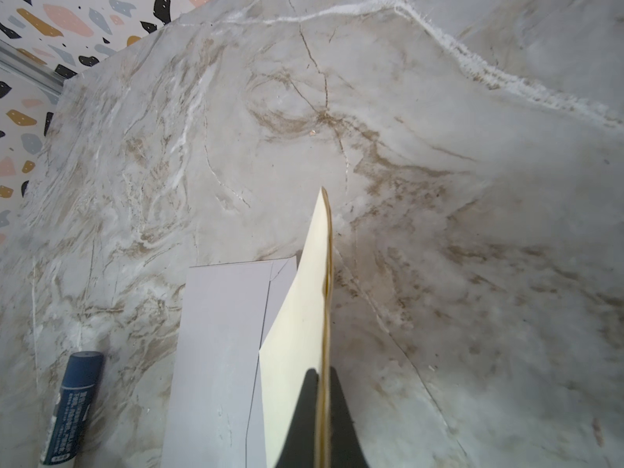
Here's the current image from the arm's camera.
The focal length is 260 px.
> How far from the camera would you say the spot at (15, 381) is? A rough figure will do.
36cm
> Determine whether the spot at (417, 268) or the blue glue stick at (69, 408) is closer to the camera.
The spot at (417, 268)
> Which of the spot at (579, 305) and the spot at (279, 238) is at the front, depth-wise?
The spot at (579, 305)
